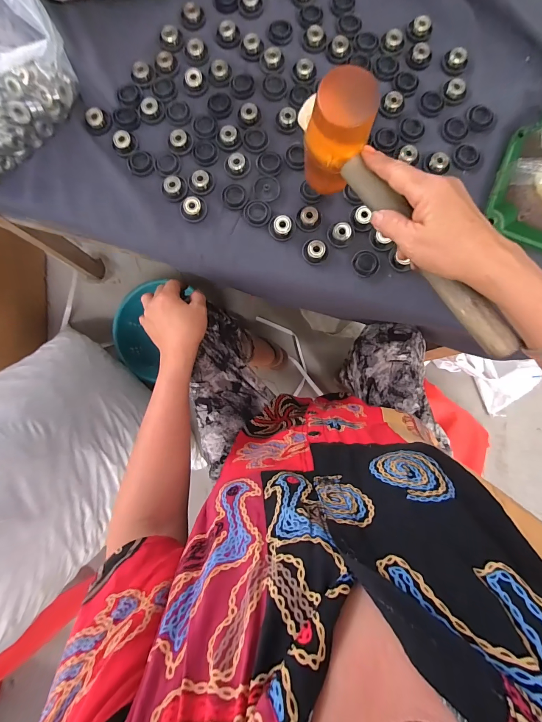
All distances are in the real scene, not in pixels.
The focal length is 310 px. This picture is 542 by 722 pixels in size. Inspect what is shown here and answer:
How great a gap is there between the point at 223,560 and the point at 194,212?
379 mm

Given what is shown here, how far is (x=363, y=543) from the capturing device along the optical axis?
215mm

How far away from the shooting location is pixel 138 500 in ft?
1.079

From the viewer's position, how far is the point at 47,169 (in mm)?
402

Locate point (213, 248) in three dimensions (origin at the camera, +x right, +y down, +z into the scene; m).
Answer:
(-0.075, -0.146, 0.404)

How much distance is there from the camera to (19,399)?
0.527 m

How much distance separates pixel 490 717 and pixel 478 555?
3.45 inches

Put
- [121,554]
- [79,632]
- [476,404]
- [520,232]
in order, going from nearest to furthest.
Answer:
[79,632], [121,554], [520,232], [476,404]

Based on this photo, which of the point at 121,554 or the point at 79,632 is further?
the point at 121,554

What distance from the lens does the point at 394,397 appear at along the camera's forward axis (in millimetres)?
466

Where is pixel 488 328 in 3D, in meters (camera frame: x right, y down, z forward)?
(0.205, -0.031, 0.292)

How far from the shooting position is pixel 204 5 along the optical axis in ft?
1.396

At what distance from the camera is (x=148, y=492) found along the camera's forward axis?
33.8 centimetres

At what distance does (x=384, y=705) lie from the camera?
0.142m

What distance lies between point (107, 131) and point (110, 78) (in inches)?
3.24

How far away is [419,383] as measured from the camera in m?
0.466

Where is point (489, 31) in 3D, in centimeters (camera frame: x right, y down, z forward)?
(29.0, -43.6, 41.2)

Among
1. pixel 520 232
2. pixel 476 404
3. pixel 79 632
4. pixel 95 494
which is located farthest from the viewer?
pixel 476 404

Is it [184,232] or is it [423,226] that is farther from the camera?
[184,232]

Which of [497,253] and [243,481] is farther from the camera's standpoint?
[243,481]

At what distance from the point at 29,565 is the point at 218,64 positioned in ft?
2.385

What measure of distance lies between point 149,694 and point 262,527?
0.370ft

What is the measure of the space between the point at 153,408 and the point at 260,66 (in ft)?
1.547
